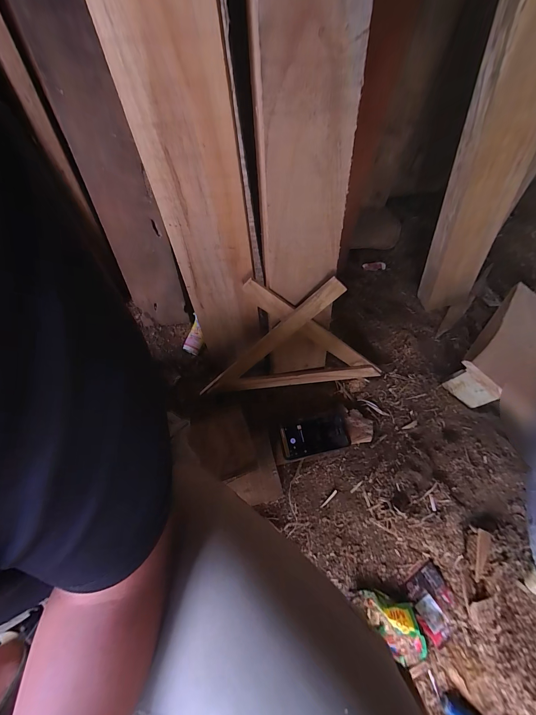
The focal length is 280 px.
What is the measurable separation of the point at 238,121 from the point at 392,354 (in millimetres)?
597

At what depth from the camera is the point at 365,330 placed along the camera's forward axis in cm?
74.9

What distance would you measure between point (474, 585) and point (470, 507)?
13.2cm

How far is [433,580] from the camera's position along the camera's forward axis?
53.0 cm

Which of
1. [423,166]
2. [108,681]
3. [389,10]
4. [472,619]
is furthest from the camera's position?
[423,166]

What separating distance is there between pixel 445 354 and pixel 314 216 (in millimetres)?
551

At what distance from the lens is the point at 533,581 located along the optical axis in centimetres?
49.7

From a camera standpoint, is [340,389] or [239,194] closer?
[239,194]

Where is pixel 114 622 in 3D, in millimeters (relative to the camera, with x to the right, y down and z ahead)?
(-106, 182, 194)

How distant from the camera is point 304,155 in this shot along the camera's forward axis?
354 millimetres

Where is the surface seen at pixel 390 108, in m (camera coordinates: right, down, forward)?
(0.287, -0.582, 0.662)

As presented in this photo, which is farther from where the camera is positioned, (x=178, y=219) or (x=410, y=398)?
(x=410, y=398)

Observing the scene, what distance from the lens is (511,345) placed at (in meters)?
0.605

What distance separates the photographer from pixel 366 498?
23.38 inches

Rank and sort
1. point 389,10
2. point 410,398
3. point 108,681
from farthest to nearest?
point 410,398
point 389,10
point 108,681

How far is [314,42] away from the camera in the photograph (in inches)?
11.09

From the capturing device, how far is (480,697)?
0.461 meters

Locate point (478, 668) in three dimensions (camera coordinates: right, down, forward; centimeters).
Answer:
(35.0, 51.6, 47.0)

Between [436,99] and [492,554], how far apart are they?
3.276 ft

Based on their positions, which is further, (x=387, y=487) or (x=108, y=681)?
(x=387, y=487)

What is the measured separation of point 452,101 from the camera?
0.684 metres

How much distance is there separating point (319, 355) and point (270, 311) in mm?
177

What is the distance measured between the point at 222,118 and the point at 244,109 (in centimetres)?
22.2
